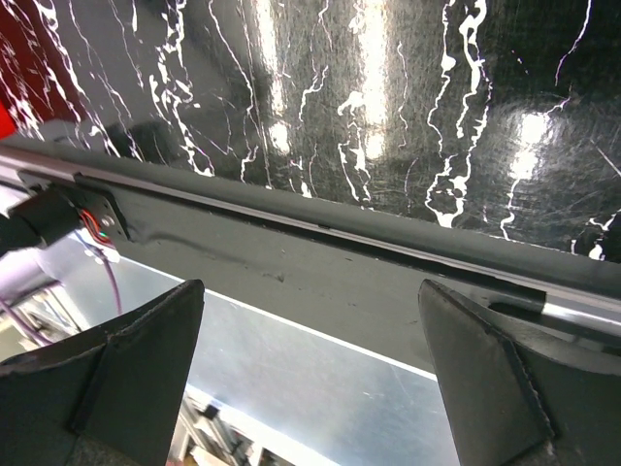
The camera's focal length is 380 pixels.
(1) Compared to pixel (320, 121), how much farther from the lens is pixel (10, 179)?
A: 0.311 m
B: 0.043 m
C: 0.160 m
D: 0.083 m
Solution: A
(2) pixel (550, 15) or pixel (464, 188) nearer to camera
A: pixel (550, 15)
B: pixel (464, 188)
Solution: A
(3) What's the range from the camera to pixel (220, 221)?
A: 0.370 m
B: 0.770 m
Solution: A
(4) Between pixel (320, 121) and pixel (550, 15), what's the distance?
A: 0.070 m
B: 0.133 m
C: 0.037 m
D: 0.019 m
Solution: B
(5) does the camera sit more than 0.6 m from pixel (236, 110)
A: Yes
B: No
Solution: B
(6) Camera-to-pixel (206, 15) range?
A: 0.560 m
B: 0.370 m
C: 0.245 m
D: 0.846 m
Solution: C
